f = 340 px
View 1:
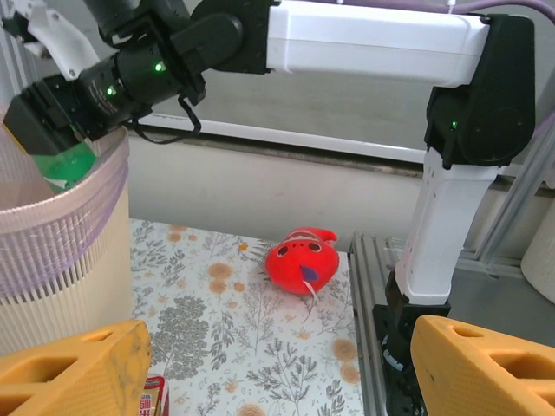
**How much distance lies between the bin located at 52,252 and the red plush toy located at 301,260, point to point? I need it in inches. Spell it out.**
Fifteen inches.

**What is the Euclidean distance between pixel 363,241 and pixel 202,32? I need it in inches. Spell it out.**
Twenty-four inches.

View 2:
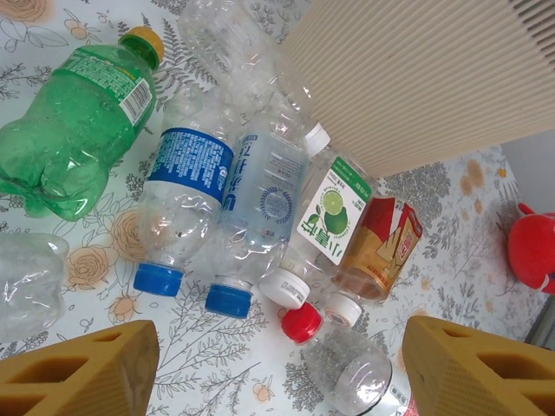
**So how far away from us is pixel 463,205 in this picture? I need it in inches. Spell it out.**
Twenty inches.

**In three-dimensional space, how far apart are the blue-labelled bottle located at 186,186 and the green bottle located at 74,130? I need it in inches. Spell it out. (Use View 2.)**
Three inches.

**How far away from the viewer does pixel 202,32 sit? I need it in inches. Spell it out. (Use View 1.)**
Eleven inches.

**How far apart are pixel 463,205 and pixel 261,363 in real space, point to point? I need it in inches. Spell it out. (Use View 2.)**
Fifteen inches.

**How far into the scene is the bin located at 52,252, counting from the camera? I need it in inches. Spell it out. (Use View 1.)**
Twelve inches.

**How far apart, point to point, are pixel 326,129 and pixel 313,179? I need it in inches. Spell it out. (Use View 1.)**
Five inches.

